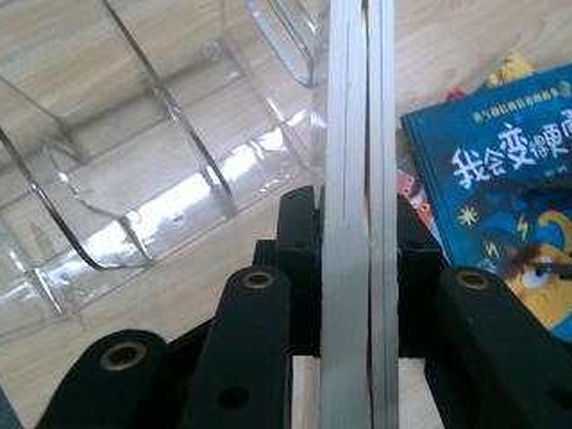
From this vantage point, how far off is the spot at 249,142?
34.0 cm
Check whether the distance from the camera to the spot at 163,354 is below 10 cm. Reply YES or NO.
YES
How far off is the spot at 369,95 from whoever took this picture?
8.4 cm
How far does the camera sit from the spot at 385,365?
7.6 cm
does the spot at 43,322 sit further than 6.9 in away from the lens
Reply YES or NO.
YES
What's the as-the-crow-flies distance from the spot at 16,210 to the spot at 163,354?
32.1 cm
